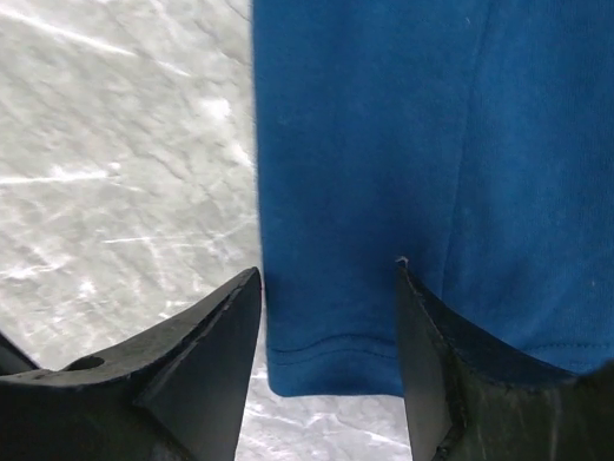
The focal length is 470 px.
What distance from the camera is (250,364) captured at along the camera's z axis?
0.444 ft

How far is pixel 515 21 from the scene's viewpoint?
0.11m

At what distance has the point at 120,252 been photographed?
0.543 ft

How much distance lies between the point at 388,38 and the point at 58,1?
0.09m

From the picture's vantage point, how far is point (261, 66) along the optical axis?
0.412 feet

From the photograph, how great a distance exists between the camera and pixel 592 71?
11.4cm

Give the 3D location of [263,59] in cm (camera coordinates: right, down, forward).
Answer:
(-1.2, -4.6, 12.5)

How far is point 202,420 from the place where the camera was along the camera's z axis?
0.09 m

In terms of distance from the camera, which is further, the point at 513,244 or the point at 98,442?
the point at 513,244

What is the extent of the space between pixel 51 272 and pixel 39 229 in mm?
18

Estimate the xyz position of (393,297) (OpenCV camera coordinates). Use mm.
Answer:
(30, 23, 159)

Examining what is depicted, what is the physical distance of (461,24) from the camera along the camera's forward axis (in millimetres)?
114

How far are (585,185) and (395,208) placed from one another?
5.6cm

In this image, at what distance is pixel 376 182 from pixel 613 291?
0.275 feet

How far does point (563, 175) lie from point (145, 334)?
0.386 feet

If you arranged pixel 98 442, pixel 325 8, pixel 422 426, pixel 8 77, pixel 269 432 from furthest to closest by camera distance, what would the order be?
pixel 269 432, pixel 8 77, pixel 325 8, pixel 422 426, pixel 98 442

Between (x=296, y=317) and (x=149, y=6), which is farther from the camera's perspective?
(x=296, y=317)

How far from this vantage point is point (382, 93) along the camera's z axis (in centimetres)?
12.5

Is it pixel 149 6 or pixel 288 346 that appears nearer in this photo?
pixel 149 6

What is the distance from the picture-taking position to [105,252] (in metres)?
0.17

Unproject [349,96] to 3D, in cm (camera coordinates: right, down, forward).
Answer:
(1.2, -3.7, 12.7)

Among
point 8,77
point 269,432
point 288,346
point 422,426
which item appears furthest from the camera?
point 269,432

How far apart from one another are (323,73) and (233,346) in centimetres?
7.5
